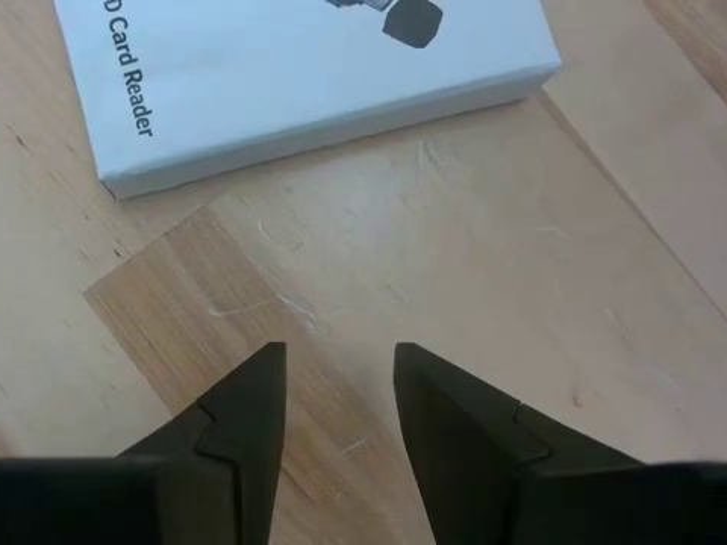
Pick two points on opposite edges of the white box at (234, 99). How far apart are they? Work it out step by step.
Actual span ~ 10.7 cm
Endpoints: (79, 99), (515, 99)
Span in pixels = 515 - 79 = 436 px
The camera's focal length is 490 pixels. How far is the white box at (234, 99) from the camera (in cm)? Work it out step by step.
Depth = focal length * actual span / span in pixels = 490 * 10.7 / 436 = 12.0 cm
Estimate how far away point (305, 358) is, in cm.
11.8
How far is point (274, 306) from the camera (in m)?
0.119
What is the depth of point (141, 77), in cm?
10.7
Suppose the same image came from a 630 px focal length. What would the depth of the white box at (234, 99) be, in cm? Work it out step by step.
Depth = focal length * actual span / span in pixels = 630 * 10.7 / 436 = 15.5 cm
